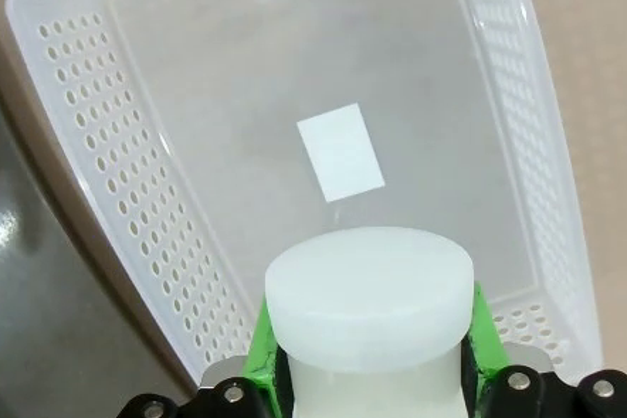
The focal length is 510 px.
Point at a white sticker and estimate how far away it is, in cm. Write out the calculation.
Pixel: (341, 153)
Opposite edges: (327, 112), (354, 195)
Apparent size = sqrt((354 - 327)^2 + (195 - 112)^2) = 87 px
True size ≈ 5.0 cm
Depth = focal length * true size / apparent size = 510 * 5.0 / 87 = 29.3 cm
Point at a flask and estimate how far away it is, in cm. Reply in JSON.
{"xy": [363, 292], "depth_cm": 12.1}
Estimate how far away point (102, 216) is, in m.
0.215
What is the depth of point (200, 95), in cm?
26.9
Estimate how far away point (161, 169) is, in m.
0.270
